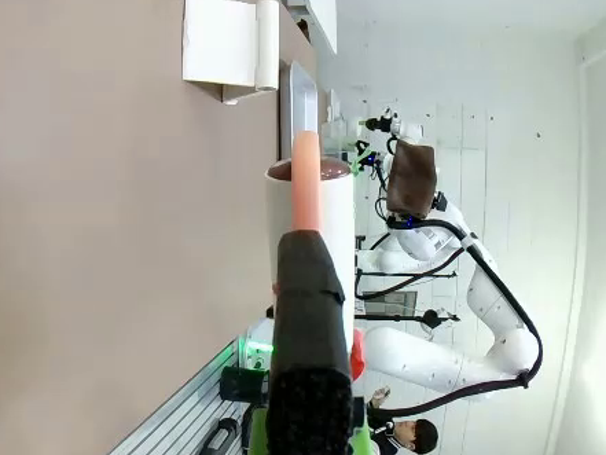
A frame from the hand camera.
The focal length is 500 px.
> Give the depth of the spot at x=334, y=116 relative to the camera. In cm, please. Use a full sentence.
From where the picture was taken, the spot at x=334, y=116 is about 278.0 cm away.
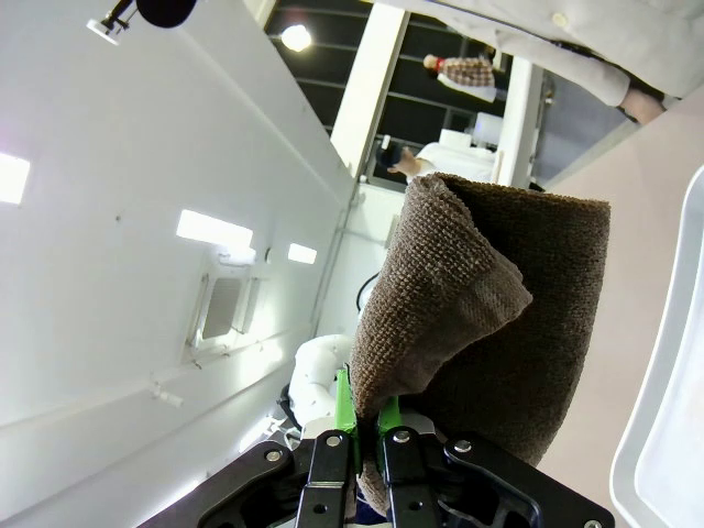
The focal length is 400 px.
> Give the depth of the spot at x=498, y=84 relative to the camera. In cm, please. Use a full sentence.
From where the picture was taken, the spot at x=498, y=84 is about 426.3 cm away.
